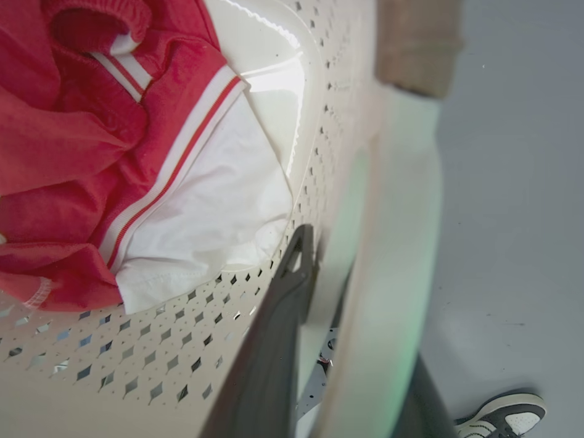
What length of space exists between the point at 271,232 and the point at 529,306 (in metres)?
0.465

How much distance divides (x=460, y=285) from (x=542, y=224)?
0.159 metres

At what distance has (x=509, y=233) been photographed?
0.441 metres

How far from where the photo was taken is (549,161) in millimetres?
401

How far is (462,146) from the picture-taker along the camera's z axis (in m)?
0.419

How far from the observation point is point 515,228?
0.438 m

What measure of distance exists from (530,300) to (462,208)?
188mm

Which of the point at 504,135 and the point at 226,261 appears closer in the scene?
the point at 226,261

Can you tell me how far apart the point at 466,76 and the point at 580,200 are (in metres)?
0.259

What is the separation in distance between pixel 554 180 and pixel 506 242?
113 mm

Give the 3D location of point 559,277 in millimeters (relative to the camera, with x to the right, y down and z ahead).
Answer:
(420, 92, 432)

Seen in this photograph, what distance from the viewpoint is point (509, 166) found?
1.365ft

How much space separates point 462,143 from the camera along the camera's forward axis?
0.418 meters

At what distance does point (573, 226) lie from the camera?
421 mm

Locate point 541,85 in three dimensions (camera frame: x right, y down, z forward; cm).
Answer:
(33.6, -18.2, 37.1)

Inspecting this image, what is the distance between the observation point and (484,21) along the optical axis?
1.163 feet

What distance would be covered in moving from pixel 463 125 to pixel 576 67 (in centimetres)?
15.9

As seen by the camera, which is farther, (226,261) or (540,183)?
(540,183)

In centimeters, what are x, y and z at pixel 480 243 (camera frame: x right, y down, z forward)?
(29.5, 4.0, 45.1)

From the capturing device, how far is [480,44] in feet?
1.198
